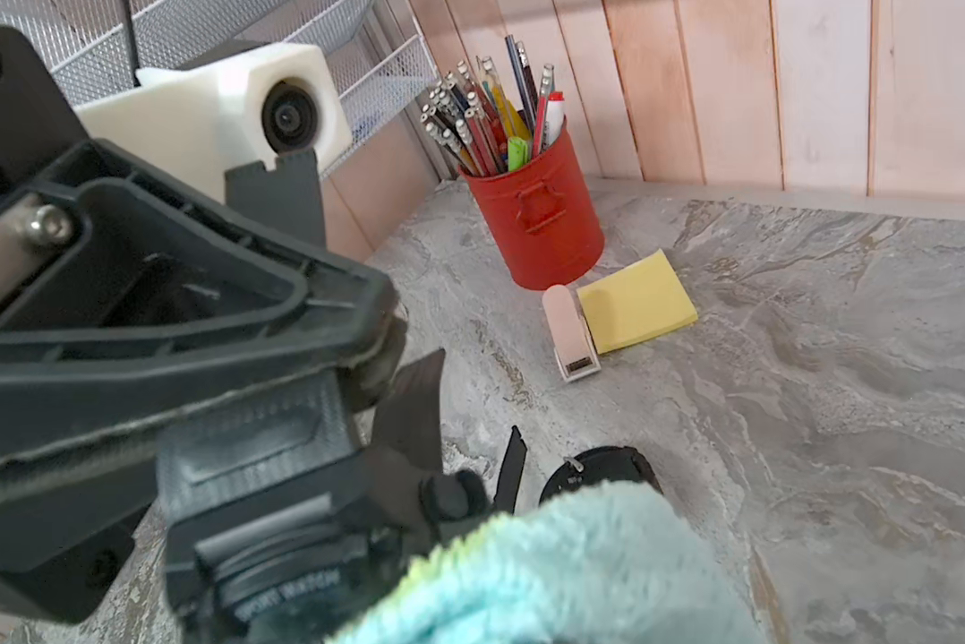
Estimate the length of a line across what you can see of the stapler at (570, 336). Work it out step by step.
Actual span ≈ 7.0 cm
Endpoints: (555, 285), (583, 376)
Span in pixels = √((583 - 555)² + (376 - 285)²) = 95 px
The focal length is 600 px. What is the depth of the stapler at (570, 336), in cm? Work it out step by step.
Depth = focal length × actual span / span in pixels = 600 × 7.0 / 95 = 44.2 cm
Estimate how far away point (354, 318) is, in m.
0.10
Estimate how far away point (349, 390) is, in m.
0.10
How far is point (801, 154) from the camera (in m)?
0.50
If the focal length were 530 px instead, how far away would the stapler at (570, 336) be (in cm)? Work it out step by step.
Depth = focal length × actual span / span in pixels = 530 × 7.0 / 95 = 39.1 cm
